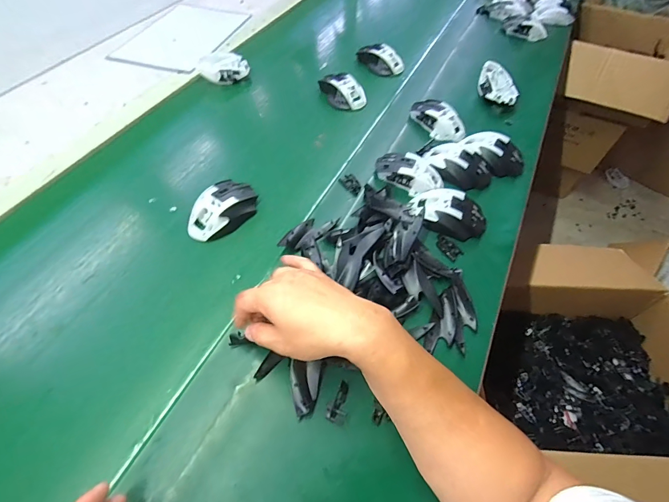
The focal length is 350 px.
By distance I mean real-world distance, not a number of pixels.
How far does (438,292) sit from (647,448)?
2.335 feet

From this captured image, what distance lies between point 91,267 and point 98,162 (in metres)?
0.217

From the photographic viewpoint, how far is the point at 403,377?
0.313m

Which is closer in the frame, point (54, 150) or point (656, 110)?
point (54, 150)

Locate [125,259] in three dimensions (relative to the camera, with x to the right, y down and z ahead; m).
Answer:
(-0.293, 0.012, 0.497)

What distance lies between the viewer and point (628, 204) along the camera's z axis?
151.5 cm

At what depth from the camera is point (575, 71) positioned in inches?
44.77

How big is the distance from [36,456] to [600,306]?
1.174 m

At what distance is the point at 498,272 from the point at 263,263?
0.337 metres

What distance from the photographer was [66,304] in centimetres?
45.8

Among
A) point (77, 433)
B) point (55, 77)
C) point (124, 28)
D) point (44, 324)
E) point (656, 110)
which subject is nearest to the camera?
point (77, 433)

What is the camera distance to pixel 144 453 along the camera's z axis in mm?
361

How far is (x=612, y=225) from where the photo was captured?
4.737 feet

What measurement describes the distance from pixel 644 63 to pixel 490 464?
122.6cm

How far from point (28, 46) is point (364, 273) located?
2.577ft

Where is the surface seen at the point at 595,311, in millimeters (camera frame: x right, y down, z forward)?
(710, 164, 967)

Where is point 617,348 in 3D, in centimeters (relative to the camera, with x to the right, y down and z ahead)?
(71.5, 24.6, 89.8)

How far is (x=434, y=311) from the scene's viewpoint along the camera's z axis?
46.3 cm

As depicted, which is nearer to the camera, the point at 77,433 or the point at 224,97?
the point at 77,433

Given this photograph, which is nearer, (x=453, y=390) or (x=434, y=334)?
(x=453, y=390)

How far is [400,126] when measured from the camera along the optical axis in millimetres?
686

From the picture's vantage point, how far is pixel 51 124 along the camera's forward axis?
63.4 centimetres

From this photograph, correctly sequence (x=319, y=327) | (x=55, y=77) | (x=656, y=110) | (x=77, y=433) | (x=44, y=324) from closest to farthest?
(x=319, y=327)
(x=77, y=433)
(x=44, y=324)
(x=55, y=77)
(x=656, y=110)
